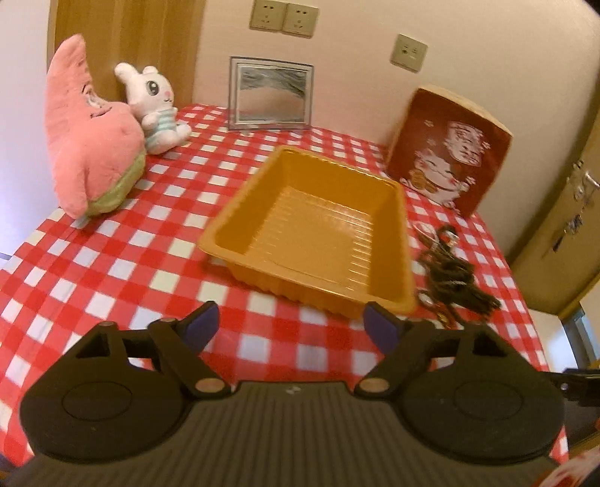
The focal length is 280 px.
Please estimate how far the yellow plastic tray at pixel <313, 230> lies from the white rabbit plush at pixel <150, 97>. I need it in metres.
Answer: That's roughly 0.354 m.
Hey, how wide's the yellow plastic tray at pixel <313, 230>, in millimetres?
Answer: Something like 215 mm.
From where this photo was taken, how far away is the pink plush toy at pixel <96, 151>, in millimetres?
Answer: 257 mm, roughly.
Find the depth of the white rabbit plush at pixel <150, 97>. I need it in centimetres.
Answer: Roughly 38.7 cm.
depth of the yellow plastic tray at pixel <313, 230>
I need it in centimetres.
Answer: Approximately 40.3 cm.
